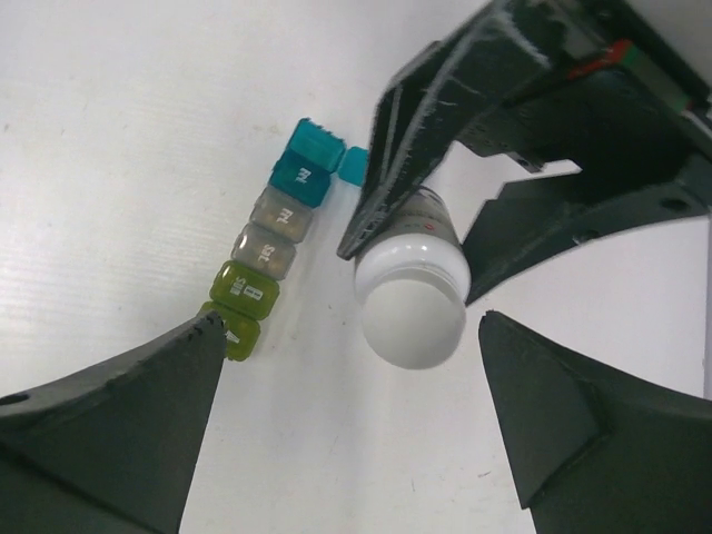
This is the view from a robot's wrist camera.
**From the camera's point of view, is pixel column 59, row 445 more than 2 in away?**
Yep

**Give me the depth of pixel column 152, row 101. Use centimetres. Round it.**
About 29 cm

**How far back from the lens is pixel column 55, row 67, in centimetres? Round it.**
About 27 cm

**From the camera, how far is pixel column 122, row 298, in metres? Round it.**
About 0.28 m

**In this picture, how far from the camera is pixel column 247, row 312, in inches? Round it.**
About 11 in

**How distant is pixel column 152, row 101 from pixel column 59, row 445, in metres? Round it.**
About 0.28 m

